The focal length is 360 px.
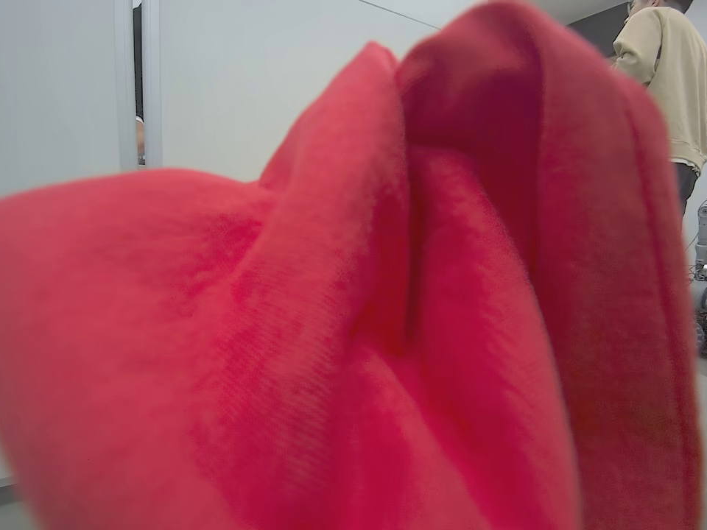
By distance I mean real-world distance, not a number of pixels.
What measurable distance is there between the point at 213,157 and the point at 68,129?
29.7cm

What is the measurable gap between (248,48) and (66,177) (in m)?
0.513

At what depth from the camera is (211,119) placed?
849 mm

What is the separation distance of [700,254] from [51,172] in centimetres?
315.3

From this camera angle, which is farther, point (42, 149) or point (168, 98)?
point (168, 98)

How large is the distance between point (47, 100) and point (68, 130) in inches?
2.58

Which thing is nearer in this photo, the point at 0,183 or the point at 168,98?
the point at 0,183

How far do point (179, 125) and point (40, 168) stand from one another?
0.967 ft

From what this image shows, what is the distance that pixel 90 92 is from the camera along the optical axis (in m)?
0.710

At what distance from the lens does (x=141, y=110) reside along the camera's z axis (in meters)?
0.766

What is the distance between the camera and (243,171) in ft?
2.975

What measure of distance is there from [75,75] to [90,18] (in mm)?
121

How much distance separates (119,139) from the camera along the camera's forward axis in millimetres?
753

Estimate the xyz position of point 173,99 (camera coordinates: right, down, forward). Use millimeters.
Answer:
(-412, -380, 796)

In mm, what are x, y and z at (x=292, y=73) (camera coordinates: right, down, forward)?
(-160, -507, 937)

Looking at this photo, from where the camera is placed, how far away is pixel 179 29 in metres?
0.778

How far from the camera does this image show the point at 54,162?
0.697 meters

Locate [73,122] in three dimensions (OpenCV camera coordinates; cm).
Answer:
(-58.2, -29.7, 70.3)

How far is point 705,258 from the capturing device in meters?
2.210

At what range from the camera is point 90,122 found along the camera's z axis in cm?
71.9
